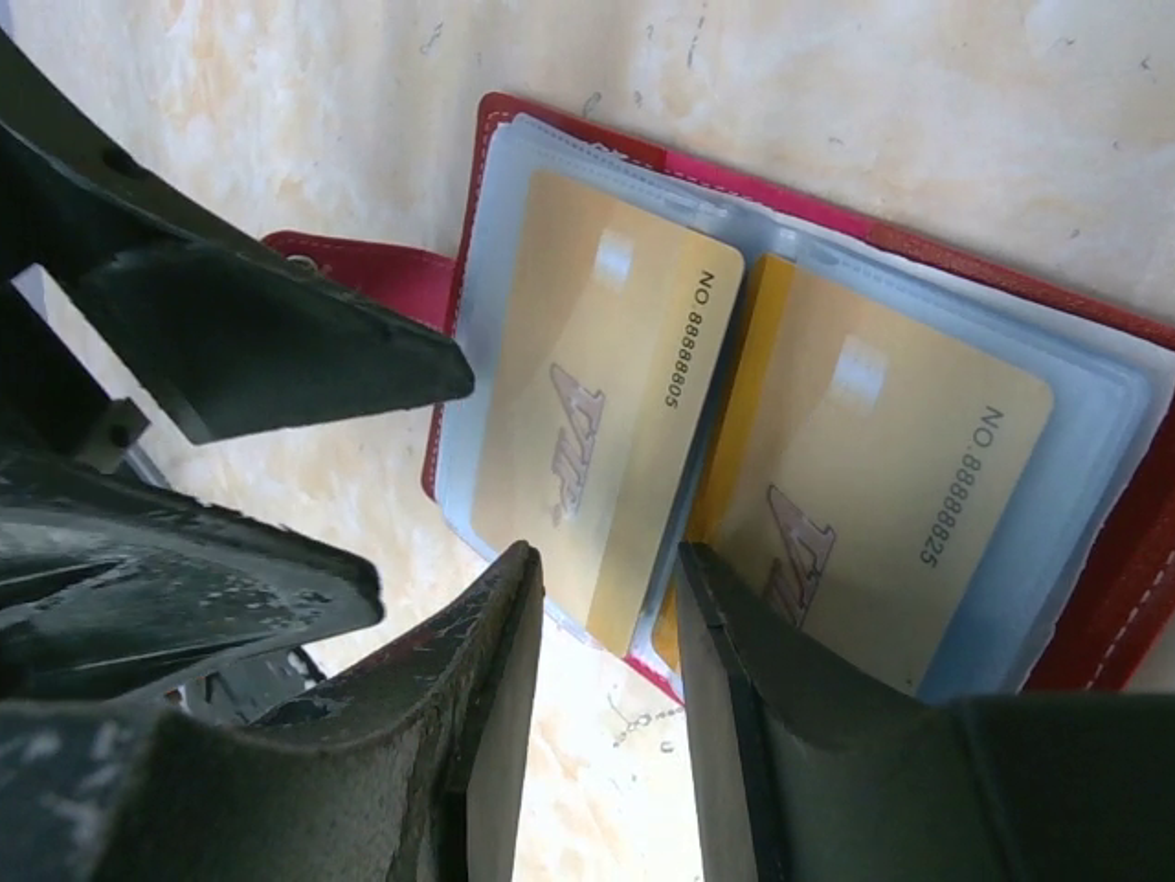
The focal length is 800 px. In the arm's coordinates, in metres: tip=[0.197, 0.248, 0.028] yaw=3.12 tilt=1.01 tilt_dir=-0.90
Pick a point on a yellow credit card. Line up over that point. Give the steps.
Yellow credit card: pixel (625, 285)
Going straight down, the gripper lands at: (632, 550)
Error right in the picture ≈ -0.002 m
Error up in the picture ≈ 0.050 m
Picture right, in the arm's axes = (cos(yaw), sin(yaw)) = (cos(3.12), sin(3.12)) = (-1.000, 0.022)
Picture up, in the arm's axes = (-sin(yaw), cos(yaw)) = (-0.022, -1.000)
Move = error right × picture right + error up × picture up = -0.002 × (-1.000, 0.022) + 0.050 × (-0.022, -1.000) = (0.001, -0.050) m
New position = tip + move = (0.197, 0.248) + (0.001, -0.050) = (0.198, 0.198) m
Distance to move = √(0.001² + (-0.050)²) = 0.050 m
Lined up before the move (within 0.02 m)? 0.050 ≥ 0.02, so no
